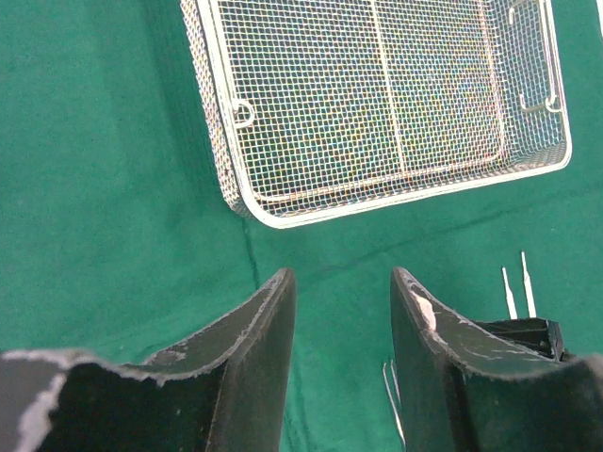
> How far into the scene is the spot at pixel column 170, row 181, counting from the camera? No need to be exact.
290 mm
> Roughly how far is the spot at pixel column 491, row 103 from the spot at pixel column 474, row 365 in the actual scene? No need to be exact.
429 mm
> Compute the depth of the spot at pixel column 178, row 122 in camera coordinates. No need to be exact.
294 mm
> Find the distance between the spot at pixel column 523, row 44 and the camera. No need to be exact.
404 mm
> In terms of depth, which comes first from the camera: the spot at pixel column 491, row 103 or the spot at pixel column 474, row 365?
The spot at pixel column 474, row 365
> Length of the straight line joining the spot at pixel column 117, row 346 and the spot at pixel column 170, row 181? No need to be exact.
112 mm
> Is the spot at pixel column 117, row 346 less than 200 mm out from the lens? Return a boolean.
False
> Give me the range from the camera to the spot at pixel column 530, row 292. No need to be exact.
445 mm
